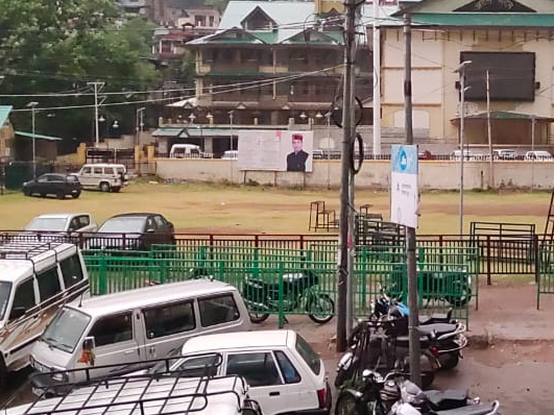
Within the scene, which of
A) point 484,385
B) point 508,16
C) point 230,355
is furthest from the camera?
point 508,16

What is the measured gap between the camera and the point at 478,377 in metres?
11.9

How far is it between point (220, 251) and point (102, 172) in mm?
28521

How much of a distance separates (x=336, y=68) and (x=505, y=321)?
1880 inches

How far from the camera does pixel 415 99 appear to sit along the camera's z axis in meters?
57.8

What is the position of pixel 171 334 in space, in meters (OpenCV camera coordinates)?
(-1.31, 1.61, 10.87)

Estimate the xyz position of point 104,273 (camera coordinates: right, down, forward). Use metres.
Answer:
(-3.34, 1.29, 17.03)

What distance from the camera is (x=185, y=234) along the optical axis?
25.0m

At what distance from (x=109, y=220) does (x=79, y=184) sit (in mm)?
21851

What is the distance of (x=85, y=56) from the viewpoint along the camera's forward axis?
60.7m

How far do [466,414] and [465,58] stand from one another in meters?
51.1

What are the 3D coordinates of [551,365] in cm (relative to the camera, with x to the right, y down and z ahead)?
(425, 247, 1231)

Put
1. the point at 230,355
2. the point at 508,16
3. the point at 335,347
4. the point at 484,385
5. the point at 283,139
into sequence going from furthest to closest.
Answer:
1. the point at 508,16
2. the point at 283,139
3. the point at 335,347
4. the point at 484,385
5. the point at 230,355

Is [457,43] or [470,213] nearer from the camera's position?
[470,213]

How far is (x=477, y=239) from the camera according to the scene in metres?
18.2

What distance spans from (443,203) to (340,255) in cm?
2669

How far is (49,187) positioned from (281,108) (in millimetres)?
23391

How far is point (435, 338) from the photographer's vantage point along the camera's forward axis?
39.3 ft

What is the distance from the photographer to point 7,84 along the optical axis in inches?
2444

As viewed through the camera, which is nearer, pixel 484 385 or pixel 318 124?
pixel 484 385

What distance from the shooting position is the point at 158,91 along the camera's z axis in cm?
6542

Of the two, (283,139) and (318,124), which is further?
(318,124)

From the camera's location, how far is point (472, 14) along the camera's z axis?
56.2m
